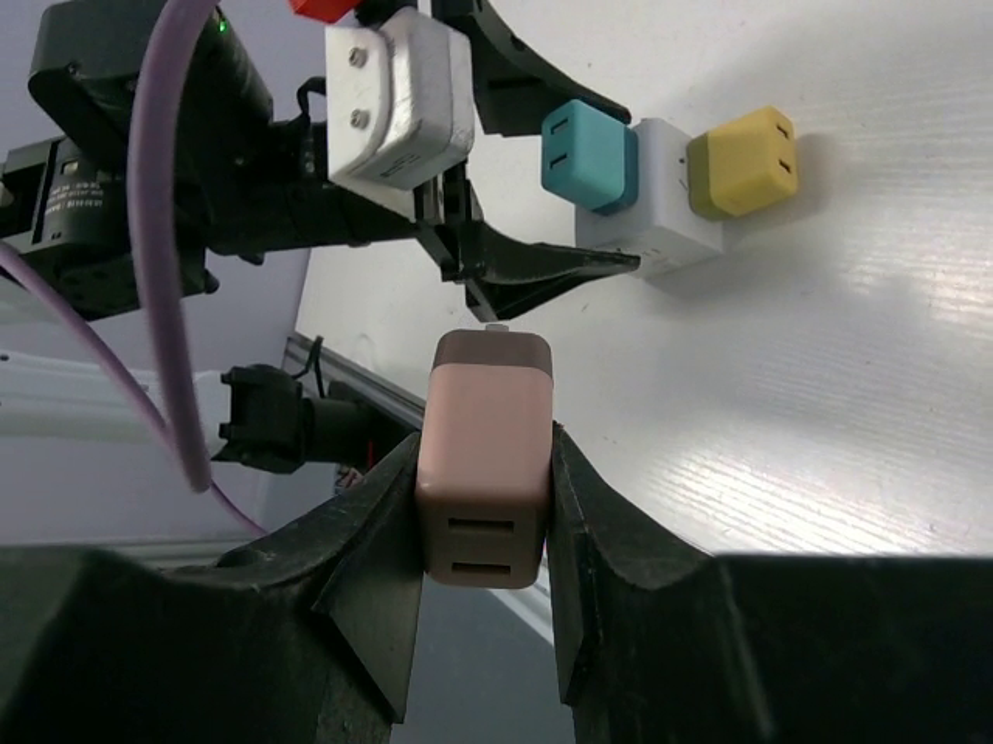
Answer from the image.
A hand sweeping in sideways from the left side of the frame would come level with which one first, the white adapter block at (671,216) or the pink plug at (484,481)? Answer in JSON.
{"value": "the pink plug"}

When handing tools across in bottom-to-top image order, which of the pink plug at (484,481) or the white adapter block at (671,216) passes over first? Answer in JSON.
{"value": "the pink plug"}

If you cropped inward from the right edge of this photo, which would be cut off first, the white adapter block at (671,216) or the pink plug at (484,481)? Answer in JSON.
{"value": "the white adapter block"}

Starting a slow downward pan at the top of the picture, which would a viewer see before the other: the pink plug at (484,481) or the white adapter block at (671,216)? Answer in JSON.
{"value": "the white adapter block"}

